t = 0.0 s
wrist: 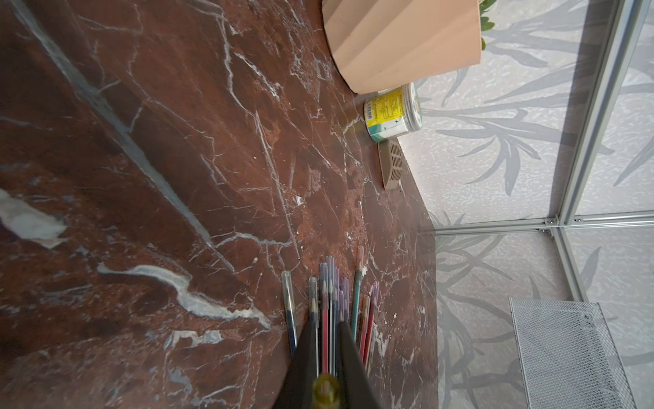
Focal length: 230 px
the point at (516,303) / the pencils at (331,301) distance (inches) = 26.9
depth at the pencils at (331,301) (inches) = 10.4
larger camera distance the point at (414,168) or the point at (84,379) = point at (414,168)
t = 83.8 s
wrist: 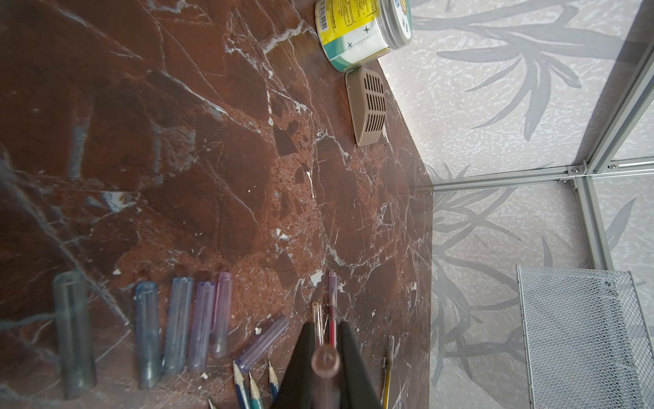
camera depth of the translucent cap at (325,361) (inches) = 2.7
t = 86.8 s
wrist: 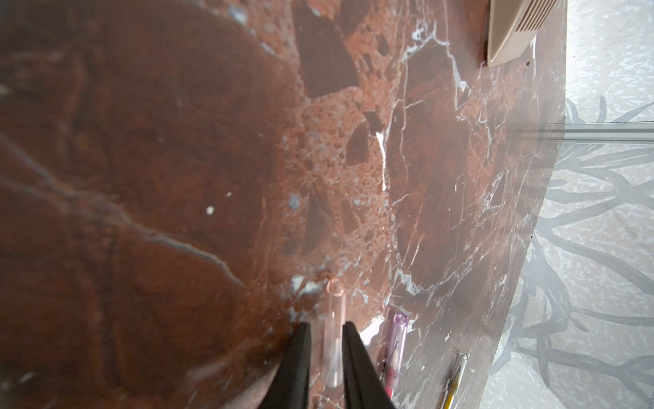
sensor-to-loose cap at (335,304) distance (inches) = 4.0
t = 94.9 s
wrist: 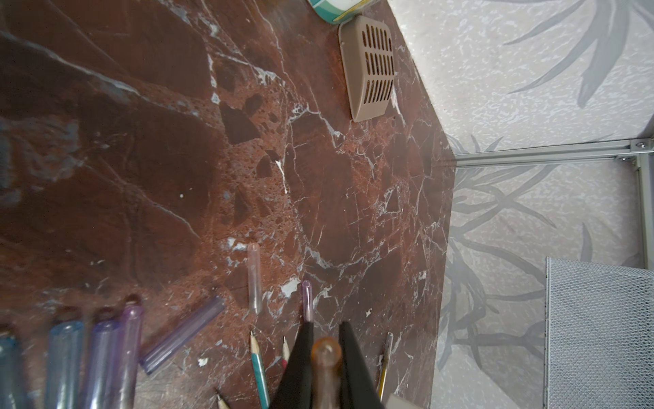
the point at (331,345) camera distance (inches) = 3.2
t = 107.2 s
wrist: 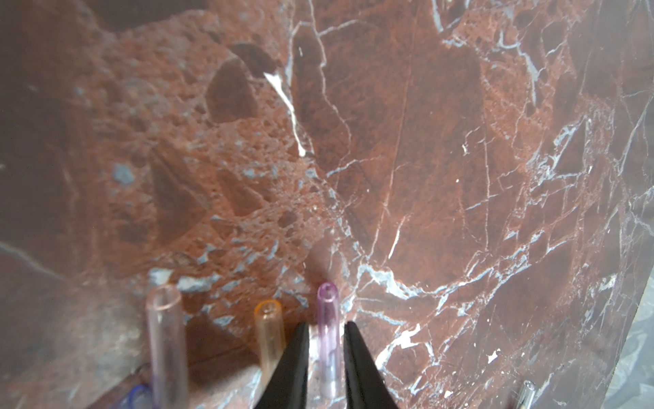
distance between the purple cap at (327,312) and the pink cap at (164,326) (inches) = 2.3
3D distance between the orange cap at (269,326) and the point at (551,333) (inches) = 11.2
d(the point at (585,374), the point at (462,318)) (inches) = 12.8
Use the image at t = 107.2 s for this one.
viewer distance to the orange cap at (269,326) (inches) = 3.5
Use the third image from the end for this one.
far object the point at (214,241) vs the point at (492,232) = point at (492,232)
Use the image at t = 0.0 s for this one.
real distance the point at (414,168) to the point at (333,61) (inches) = 18.9
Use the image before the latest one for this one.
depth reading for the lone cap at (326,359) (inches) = 3.1
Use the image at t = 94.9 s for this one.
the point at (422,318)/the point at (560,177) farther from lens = point at (560,177)
